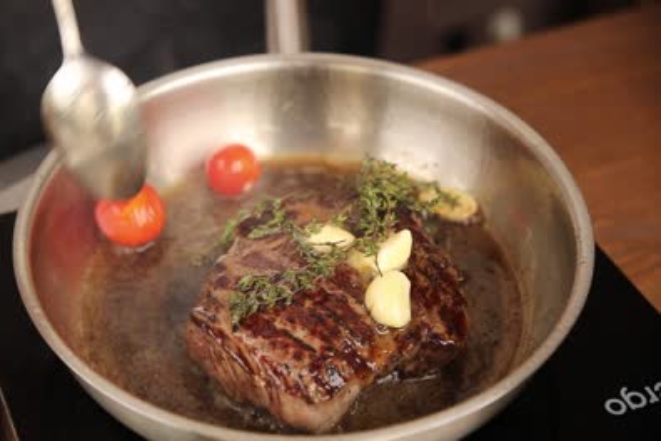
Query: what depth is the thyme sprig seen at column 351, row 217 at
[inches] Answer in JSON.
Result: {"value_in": 22.1}
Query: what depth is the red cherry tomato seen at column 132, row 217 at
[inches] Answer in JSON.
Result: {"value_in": 23.0}
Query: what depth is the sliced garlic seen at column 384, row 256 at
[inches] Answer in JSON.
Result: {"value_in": 20.7}
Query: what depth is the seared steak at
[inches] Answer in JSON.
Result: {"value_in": 20.1}
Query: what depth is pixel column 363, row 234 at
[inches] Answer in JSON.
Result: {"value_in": 21.6}
